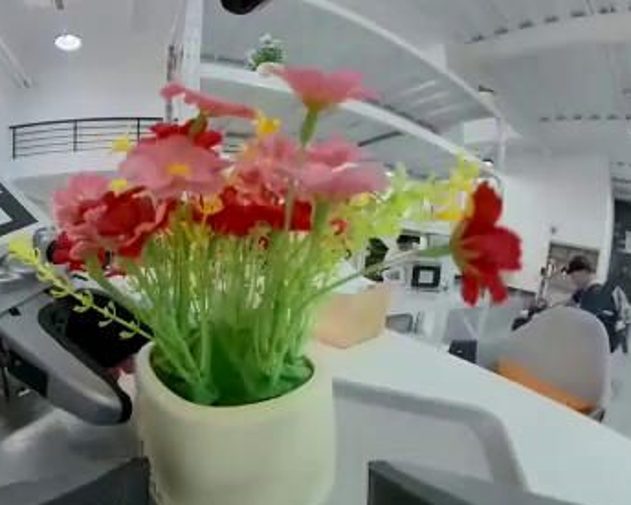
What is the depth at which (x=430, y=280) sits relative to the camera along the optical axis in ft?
6.012

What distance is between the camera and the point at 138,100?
5.793m

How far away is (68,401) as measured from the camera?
8.7cm

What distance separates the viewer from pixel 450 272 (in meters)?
2.281

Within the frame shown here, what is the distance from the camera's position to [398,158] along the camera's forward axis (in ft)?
5.830

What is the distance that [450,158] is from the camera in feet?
5.250

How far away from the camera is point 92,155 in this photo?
5507 mm
